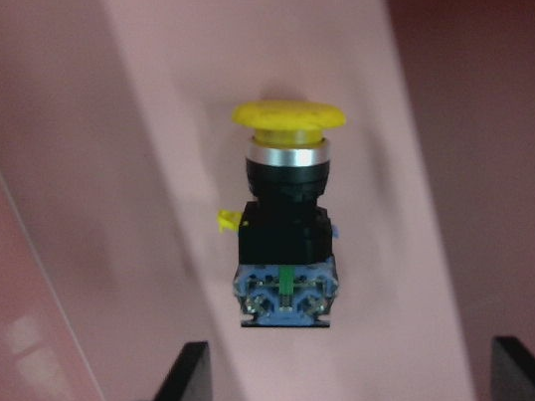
[request] How far away is the button seen at [287, 225] from the hand's fingertips?
[reply] approx. 5 cm
